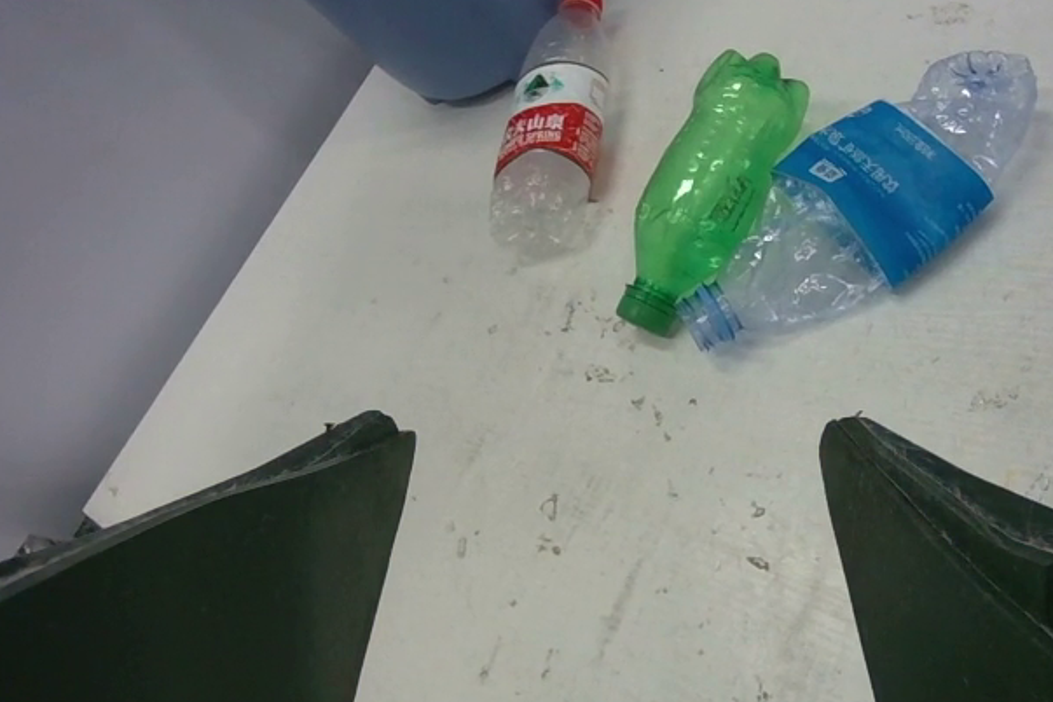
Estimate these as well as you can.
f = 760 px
**Which way, left or right in the camera's view, would the green bottle located at column 715, row 180 move if kicked on the side turned away from the red-label bottle located at column 549, row 137? Return JSON.**
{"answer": "left"}

**The arm sets a ruler down so it separates the crushed blue-label bottle located at column 872, row 189 from the red-label bottle located at column 549, row 137. Which side of the ruler is the red-label bottle located at column 549, row 137 on in the image, left or right? Return JSON.**
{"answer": "left"}

**If the camera rolled a full turn around its lens axis, which side of the image would the crushed blue-label bottle located at column 872, row 189 be on, left or right? Return JSON.**
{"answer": "right"}

